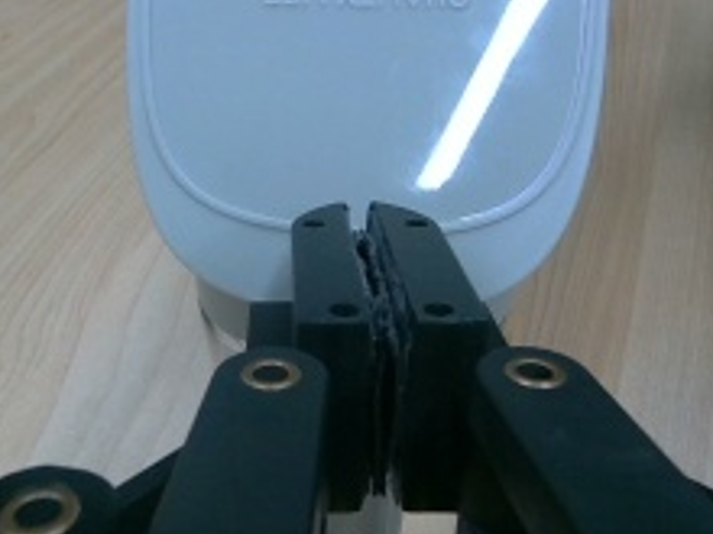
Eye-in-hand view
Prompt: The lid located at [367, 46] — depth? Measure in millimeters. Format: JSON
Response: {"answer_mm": 129}

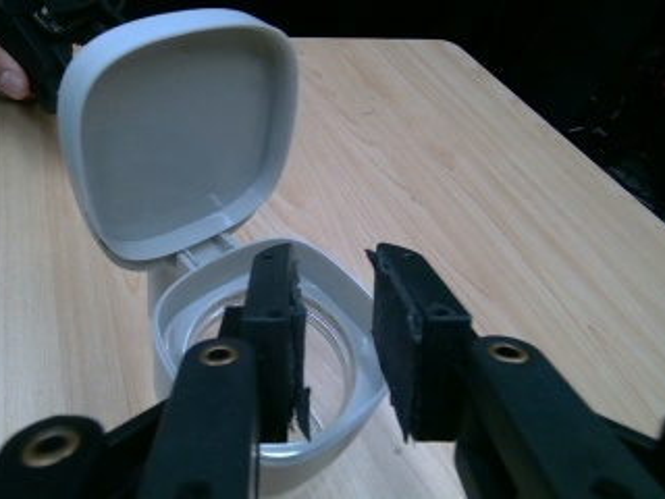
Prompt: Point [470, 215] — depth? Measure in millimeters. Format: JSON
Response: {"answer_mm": 387}

